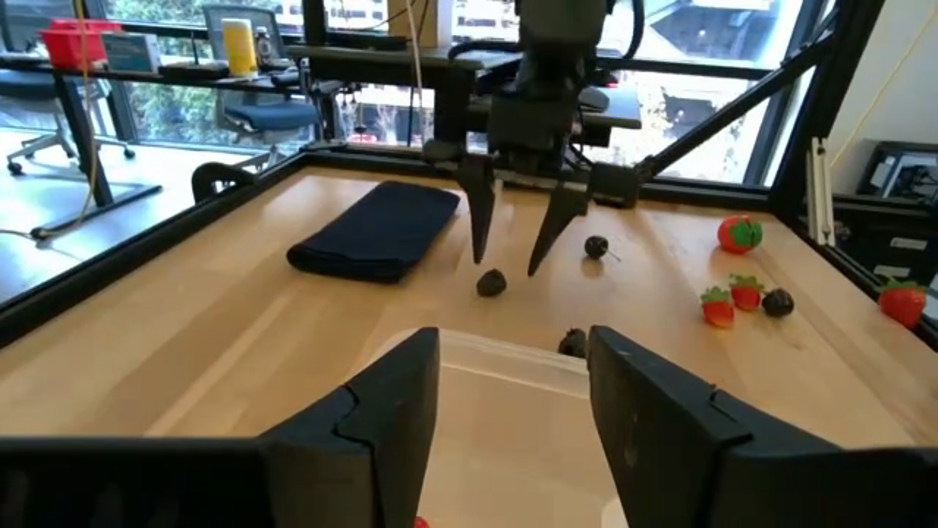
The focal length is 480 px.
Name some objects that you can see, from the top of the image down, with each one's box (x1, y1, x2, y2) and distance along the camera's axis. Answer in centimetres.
office chair: [202, 4, 320, 170], 255.8 cm
red plastic bin: [40, 19, 122, 69], 168.5 cm
yellow cup: [221, 19, 258, 78], 182.6 cm
black desk: [287, 45, 522, 139], 101.6 cm
black desk: [0, 56, 300, 232], 205.6 cm
dark folded cloth: [287, 182, 460, 283], 51.2 cm
red strawberry: [718, 216, 762, 254], 57.1 cm
red strawberry: [730, 274, 765, 311], 46.1 cm
red strawberry: [878, 277, 926, 329], 46.1 cm
red strawberry: [701, 286, 734, 329], 43.0 cm
black berry: [762, 289, 794, 318], 44.7 cm
clear plastic container: [419, 330, 626, 528], 29.1 cm

